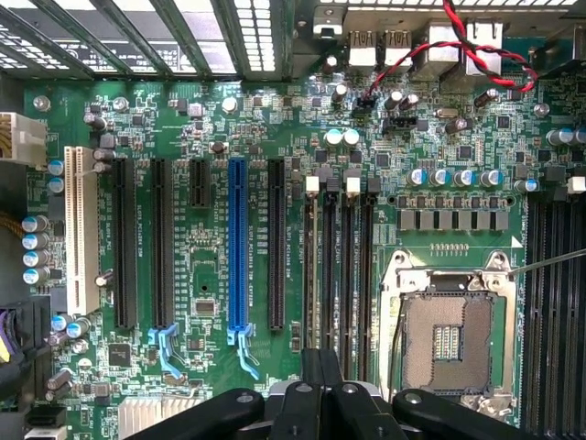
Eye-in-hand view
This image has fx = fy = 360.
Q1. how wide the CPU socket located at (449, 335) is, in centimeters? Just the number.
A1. 5.0

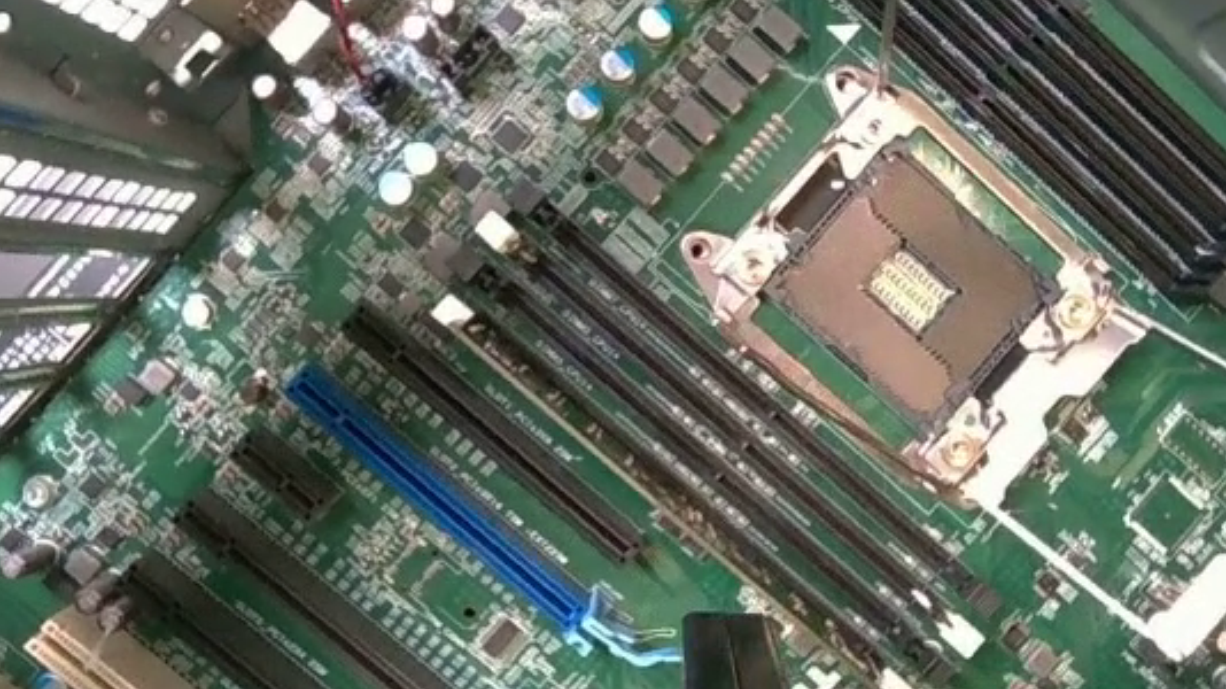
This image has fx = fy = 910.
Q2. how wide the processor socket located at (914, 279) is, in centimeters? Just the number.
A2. 5.9

